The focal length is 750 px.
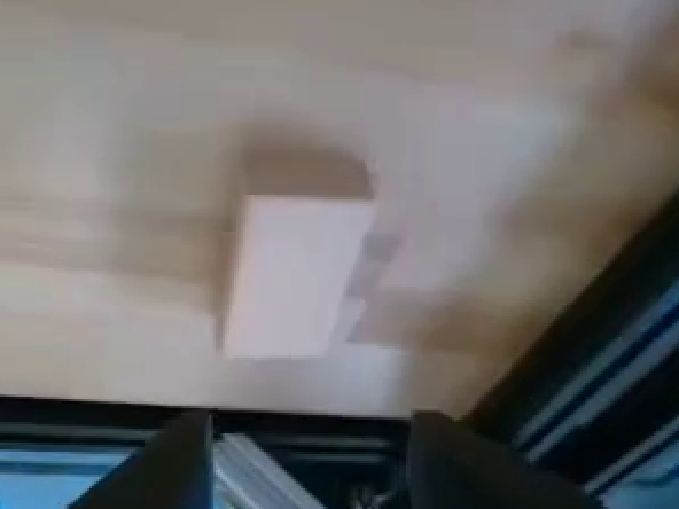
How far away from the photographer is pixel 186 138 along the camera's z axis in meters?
0.176

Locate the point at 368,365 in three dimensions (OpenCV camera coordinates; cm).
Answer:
(0.9, 3.9, 26.2)

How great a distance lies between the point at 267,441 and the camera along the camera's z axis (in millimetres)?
267

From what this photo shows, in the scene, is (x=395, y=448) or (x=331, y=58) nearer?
(x=331, y=58)

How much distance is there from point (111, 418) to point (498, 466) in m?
0.199

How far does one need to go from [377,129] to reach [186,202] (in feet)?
0.170

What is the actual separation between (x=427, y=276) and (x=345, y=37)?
0.289 feet

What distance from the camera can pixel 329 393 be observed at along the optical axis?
0.897 ft

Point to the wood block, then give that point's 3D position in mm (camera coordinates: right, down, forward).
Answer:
(294, 269), at (-13, 4, 201)

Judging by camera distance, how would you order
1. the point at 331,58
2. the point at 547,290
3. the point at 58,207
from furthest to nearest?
the point at 547,290 → the point at 58,207 → the point at 331,58

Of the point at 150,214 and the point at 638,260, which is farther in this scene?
the point at 638,260

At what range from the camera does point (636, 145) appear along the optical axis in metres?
0.199

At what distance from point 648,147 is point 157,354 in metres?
0.155

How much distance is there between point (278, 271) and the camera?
200 mm

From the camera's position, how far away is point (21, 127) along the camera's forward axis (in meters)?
0.165

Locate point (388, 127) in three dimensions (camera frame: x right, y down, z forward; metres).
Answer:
(0.011, -0.030, 0.182)

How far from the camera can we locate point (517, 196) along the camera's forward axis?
20.7cm

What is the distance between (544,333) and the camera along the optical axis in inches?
10.19
